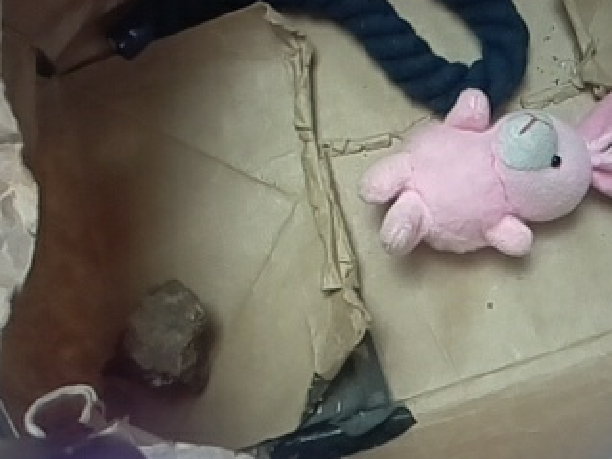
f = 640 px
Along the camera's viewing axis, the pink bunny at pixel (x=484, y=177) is 8 in out.
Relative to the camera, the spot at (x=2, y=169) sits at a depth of 6 in.
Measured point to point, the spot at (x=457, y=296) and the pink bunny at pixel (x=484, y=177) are 2 in apart.
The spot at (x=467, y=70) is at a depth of 9 in.
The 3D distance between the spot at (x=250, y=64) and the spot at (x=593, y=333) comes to 6 in.
